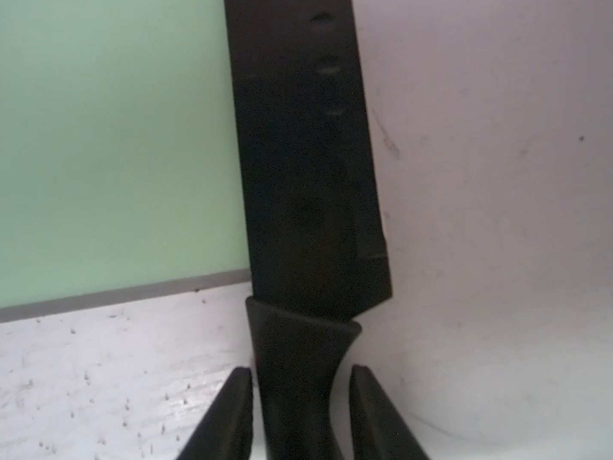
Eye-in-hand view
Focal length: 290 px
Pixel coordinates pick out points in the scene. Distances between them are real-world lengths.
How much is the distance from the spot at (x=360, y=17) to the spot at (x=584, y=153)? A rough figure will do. 9 centimetres
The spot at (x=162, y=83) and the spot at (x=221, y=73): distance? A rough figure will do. 2 centimetres
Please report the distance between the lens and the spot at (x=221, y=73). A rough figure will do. 10 centimetres
